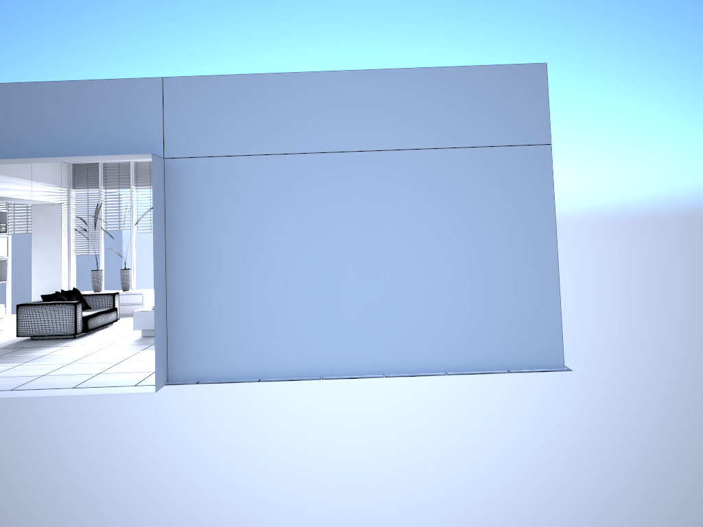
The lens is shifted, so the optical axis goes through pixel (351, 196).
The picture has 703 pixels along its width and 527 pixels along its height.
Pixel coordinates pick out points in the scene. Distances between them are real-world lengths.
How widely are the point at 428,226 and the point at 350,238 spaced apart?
0.79 m

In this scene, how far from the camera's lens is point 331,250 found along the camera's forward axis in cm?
602

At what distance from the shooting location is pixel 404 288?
5.99 m

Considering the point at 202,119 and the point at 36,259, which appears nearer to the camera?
the point at 202,119

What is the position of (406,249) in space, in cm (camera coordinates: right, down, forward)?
(54, 53, 602)

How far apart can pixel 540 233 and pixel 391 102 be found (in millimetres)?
1982

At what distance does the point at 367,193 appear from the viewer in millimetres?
6060

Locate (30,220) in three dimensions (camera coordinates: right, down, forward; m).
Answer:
(-6.59, 0.50, 12.42)

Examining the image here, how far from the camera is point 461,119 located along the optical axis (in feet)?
20.0

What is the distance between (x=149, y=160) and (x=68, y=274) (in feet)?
9.17

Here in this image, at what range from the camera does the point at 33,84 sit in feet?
20.2

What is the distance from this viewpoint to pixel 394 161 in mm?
6077

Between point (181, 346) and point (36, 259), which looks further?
point (36, 259)

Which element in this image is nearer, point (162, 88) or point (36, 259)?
point (162, 88)

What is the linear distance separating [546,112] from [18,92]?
5.34 m

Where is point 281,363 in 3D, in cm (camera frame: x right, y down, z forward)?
(-69, 164, 595)

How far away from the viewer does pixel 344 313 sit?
5.98 meters

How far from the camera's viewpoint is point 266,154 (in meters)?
6.09

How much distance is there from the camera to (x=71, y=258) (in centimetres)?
1226

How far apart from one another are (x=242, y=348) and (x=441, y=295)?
2.03 meters

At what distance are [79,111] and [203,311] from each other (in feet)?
7.83
